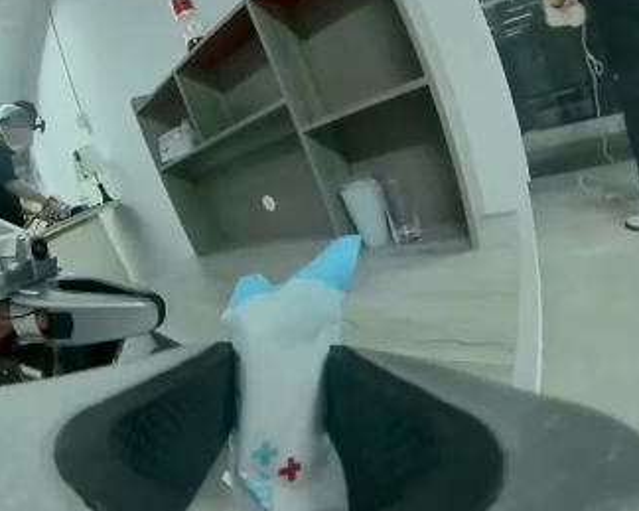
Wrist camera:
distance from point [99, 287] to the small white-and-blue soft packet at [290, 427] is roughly 0.191 metres
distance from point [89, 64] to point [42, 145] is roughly 2.133 metres
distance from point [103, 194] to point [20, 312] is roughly 1.687 metres
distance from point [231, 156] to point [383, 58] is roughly 0.531 metres
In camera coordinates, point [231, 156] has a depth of 0.830 metres.
